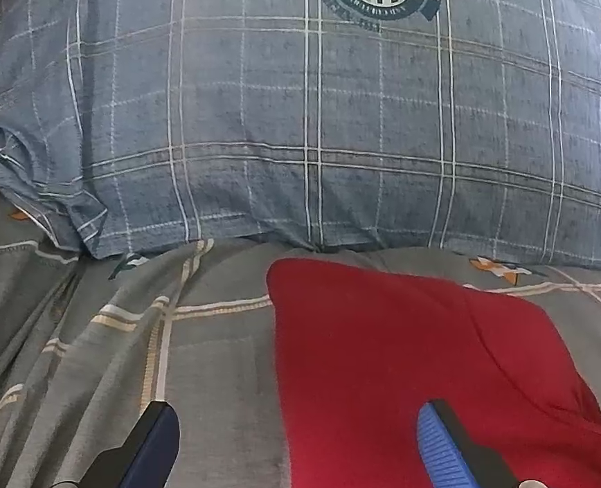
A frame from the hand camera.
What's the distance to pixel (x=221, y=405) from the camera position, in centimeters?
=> 29.7 cm
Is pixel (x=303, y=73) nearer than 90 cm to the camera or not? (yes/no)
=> yes
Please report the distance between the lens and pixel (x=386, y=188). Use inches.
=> 22.5 in
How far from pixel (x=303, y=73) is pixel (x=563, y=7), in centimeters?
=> 44.1 cm
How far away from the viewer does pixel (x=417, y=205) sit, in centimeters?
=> 57.8 cm
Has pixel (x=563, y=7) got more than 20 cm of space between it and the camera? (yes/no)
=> yes
